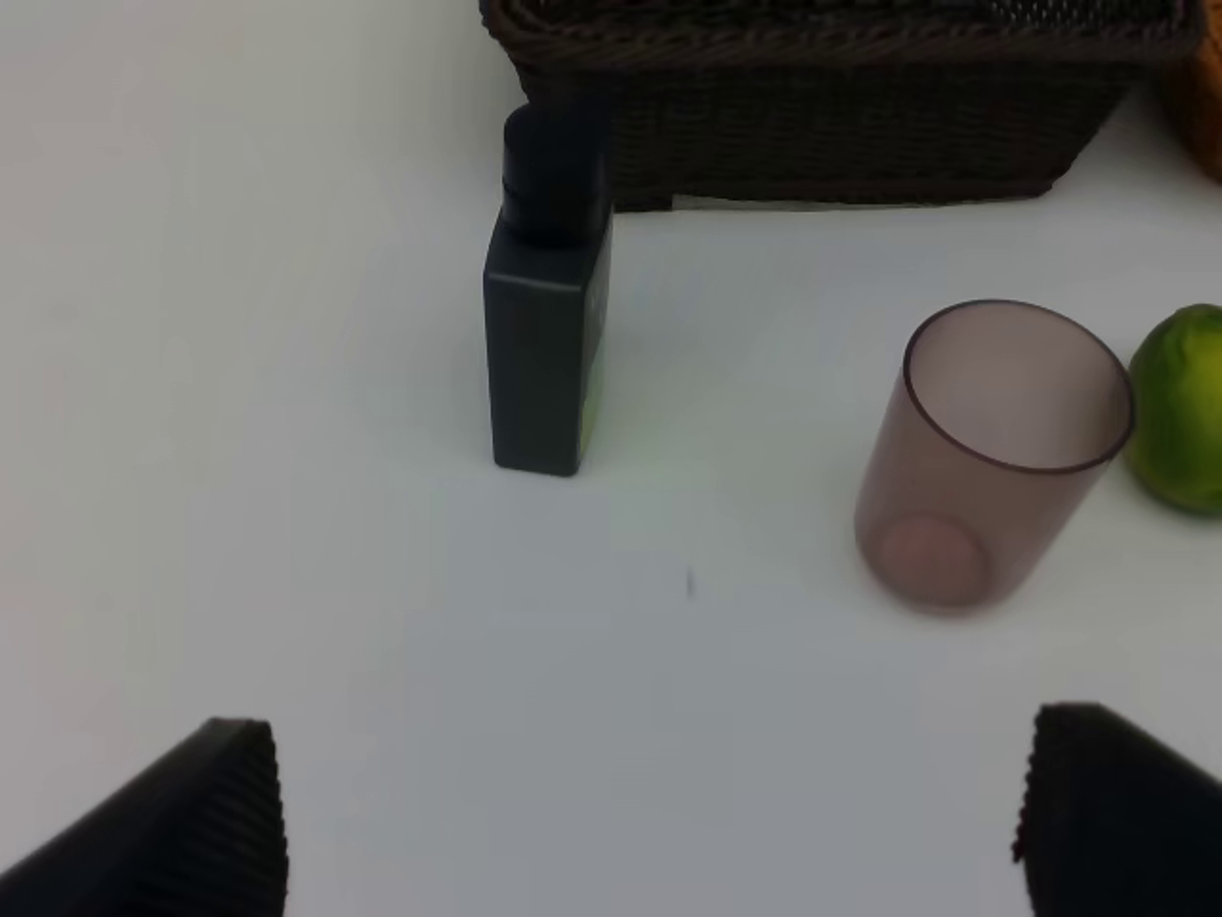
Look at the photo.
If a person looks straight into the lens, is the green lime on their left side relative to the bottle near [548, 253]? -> Yes
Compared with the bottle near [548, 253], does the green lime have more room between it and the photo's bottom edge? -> No
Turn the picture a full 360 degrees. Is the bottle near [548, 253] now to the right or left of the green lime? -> Left
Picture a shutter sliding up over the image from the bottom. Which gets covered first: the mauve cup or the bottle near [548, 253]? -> The mauve cup
